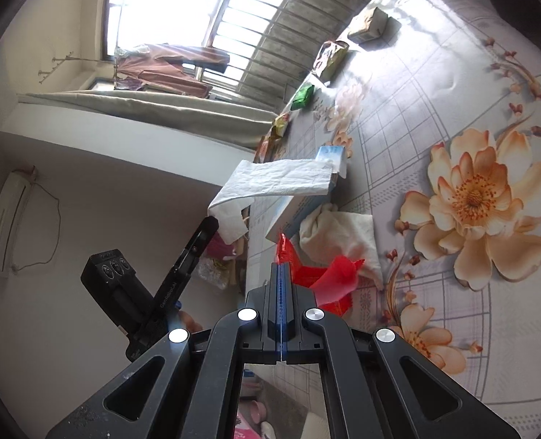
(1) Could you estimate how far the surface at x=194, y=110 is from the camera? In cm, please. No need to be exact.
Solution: approximately 122 cm
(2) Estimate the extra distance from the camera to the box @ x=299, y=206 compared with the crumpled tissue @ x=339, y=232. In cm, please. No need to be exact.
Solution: approximately 5 cm
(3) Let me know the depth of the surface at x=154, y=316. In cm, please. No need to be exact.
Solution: approximately 17 cm
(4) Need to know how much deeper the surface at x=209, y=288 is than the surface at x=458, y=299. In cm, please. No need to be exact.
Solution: approximately 122 cm
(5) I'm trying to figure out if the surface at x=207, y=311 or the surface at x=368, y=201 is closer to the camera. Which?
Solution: the surface at x=368, y=201
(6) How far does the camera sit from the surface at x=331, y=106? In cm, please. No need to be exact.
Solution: approximately 34 cm
